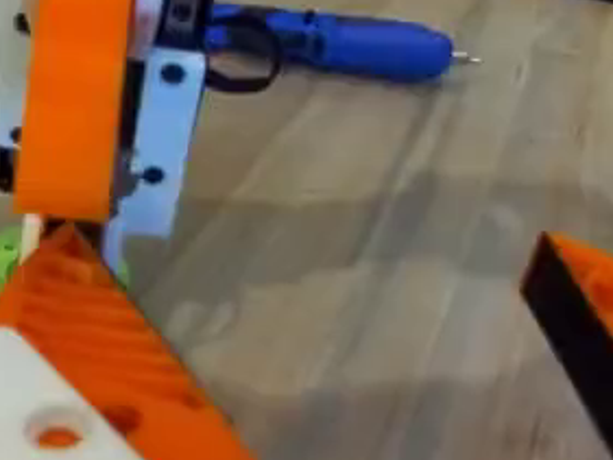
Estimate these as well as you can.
The z-distance from the camera to the point at (474, 131) is 63.0 cm.
The camera's distance to the point at (247, 27) comes out to 64.5 cm.
Straight-line distance, the point at (539, 129) to the point at (474, 131): 5.5 cm.
From where the picture was taken, the point at (345, 332) is about 42.5 cm away.
The point at (430, 46) is at a depth of 65.0 cm.
The camera depth at the point at (539, 286) is 13.8 cm.
